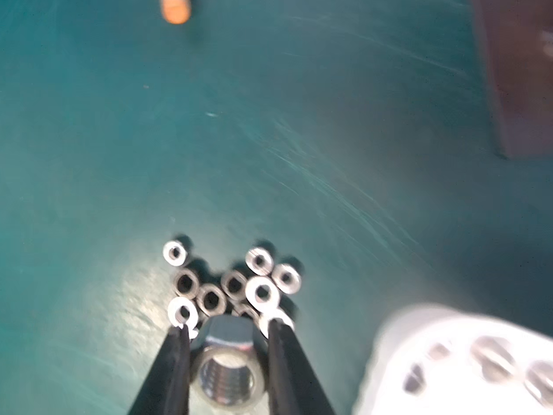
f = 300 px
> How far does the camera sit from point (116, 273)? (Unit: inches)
10.1
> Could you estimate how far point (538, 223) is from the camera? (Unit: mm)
258
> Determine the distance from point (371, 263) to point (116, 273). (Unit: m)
0.221
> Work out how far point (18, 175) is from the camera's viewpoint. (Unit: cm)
25.9
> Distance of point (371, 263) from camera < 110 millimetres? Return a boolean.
False
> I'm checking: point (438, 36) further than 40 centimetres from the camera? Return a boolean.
False
